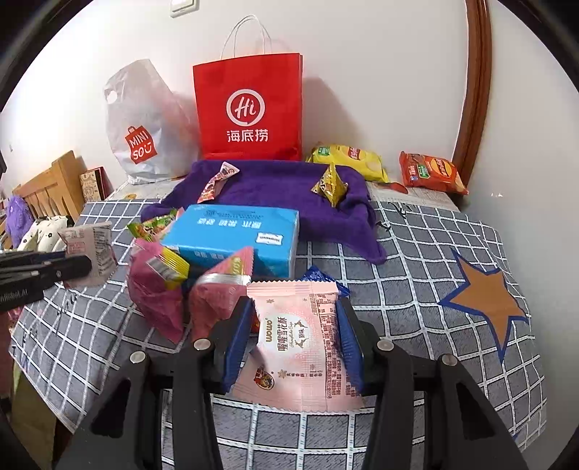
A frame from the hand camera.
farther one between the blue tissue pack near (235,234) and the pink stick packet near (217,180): pink stick packet
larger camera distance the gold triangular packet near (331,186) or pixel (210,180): pixel (210,180)
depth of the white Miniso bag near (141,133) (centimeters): 38.0
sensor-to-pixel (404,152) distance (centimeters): 51.1
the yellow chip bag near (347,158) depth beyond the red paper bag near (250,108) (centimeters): 7.6
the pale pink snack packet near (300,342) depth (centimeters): 9.4
